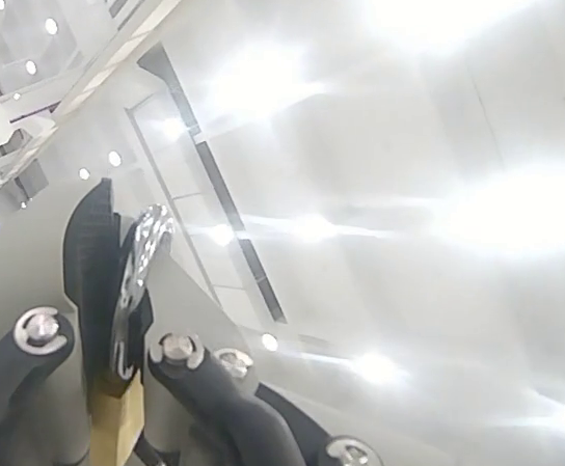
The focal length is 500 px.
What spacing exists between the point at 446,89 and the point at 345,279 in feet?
7.13

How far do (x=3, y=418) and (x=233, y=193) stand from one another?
236.12 inches

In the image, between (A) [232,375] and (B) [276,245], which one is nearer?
(A) [232,375]

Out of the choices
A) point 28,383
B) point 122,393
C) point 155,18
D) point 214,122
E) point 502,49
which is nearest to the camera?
point 28,383

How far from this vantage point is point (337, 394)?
6.46m

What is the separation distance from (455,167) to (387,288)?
4.632ft

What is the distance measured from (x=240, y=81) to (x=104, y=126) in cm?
244.2

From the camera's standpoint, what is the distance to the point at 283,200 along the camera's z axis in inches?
224.18

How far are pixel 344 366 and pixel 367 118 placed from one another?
9.649ft

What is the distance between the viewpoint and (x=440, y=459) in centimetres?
599.9

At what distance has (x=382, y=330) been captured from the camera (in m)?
5.70

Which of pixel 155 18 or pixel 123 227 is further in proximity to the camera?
pixel 155 18

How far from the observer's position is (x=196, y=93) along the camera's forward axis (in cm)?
570.8

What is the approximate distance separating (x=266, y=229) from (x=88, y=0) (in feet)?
11.13

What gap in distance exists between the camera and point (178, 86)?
5814 millimetres

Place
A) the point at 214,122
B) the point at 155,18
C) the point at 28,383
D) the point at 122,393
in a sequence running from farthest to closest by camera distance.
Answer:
1. the point at 214,122
2. the point at 155,18
3. the point at 122,393
4. the point at 28,383

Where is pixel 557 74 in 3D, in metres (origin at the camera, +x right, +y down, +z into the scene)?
(1.863, -1.103, 4.003)

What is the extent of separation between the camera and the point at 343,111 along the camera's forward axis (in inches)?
191.83

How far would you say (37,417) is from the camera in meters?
0.08

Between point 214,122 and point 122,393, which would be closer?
point 122,393

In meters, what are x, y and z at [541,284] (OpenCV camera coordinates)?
(2.037, 0.418, 4.695)

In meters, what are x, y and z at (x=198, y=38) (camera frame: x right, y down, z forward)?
(-0.870, -2.121, 5.360)

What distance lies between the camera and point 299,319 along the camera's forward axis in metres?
6.33
